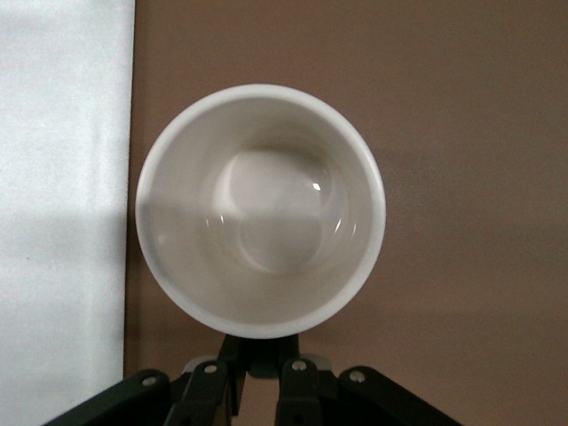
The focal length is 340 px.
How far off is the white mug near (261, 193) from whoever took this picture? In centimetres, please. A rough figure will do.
20
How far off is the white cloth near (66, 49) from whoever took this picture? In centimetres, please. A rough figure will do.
22
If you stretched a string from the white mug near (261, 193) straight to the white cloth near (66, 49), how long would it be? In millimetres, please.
156
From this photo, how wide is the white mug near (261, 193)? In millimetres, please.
94
